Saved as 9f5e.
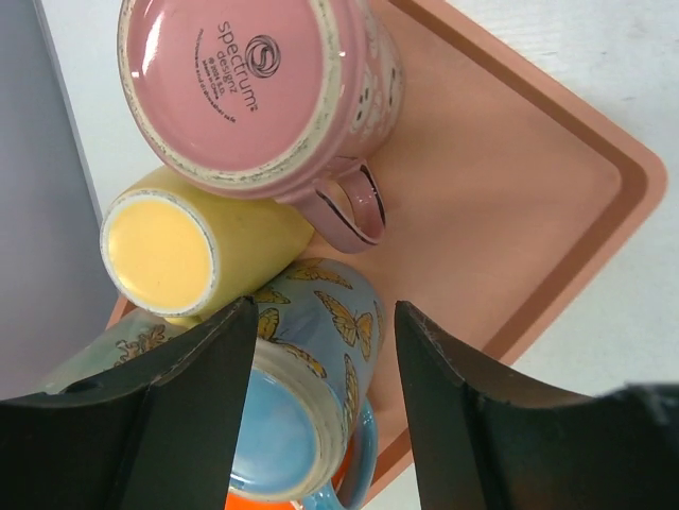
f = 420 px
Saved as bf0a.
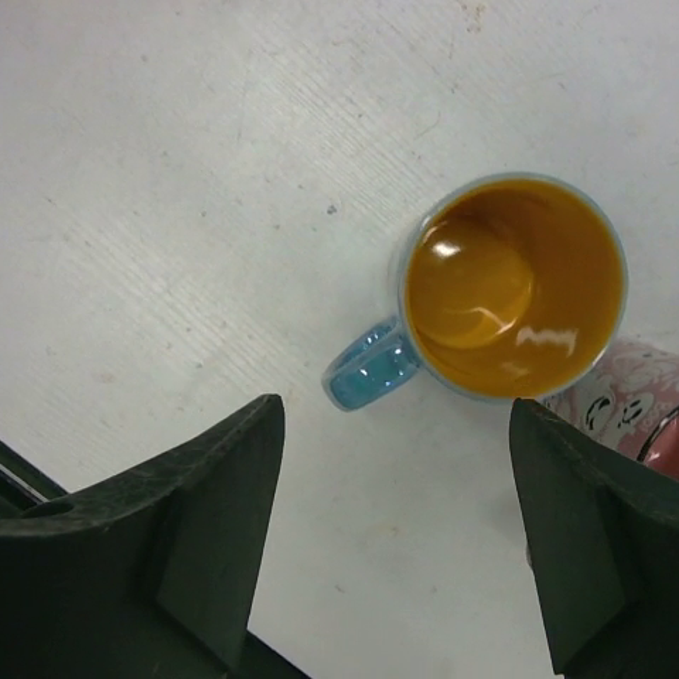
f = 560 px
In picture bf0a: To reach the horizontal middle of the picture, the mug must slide left.
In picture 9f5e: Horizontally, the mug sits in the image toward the left.
